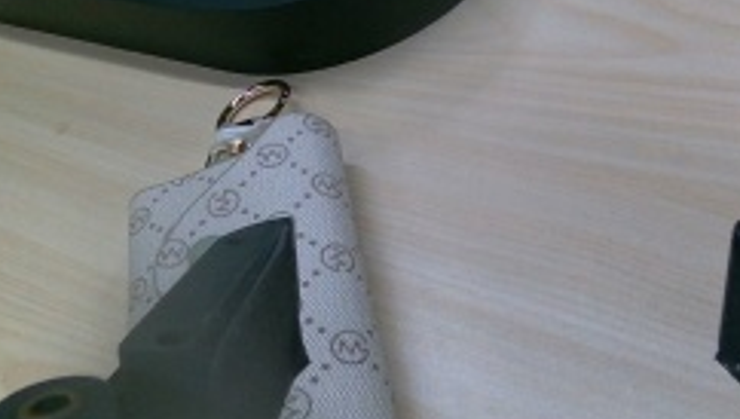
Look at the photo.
| direct distance the surface at x=542, y=344–the surface at x=139, y=243 | 11.1 cm. |
| the surface at x=622, y=414 distance from lens | 14.2 cm. |
| patterned key pouch position in the image | x=331, y=298 |
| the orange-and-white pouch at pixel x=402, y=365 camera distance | Not found. |
